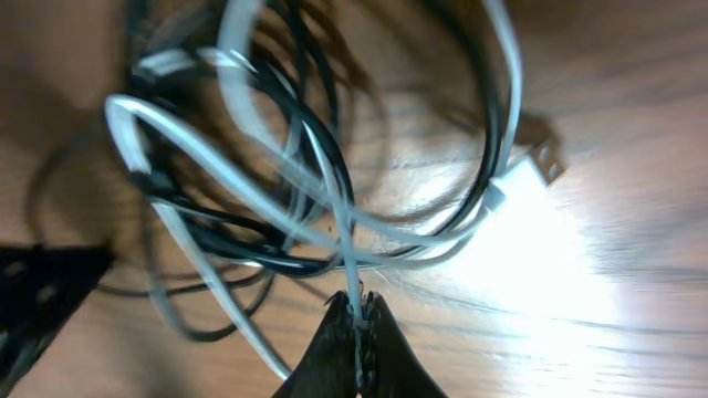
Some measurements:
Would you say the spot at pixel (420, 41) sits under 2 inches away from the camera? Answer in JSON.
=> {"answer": false}
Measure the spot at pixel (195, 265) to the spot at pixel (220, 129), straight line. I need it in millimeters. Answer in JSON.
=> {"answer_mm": 97}
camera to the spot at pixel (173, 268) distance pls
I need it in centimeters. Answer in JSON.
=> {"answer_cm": 23.1}
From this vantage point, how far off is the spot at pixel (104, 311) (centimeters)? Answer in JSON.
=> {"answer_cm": 29.0}
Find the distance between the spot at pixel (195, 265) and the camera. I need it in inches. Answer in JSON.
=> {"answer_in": 8.7}
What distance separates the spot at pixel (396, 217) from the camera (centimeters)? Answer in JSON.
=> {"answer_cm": 15.6}
